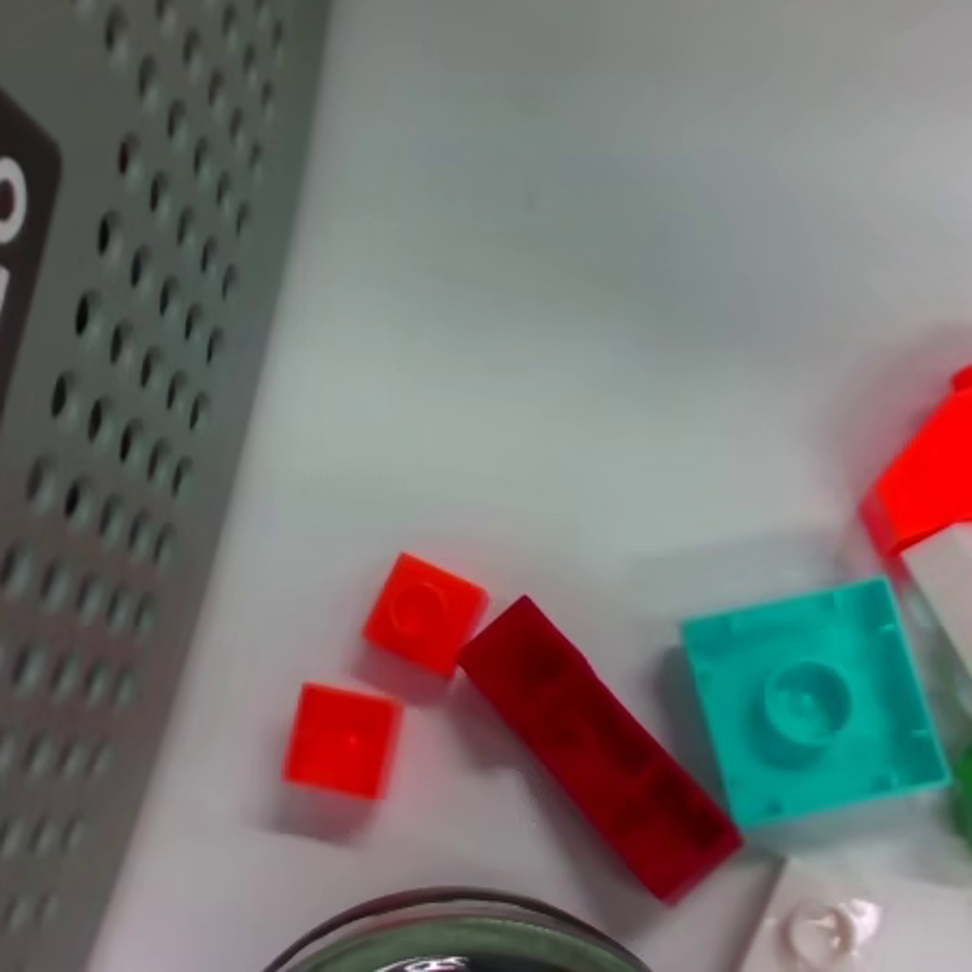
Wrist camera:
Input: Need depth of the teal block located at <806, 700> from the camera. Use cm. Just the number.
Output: 19.9
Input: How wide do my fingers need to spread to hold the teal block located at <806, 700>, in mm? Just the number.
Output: 31
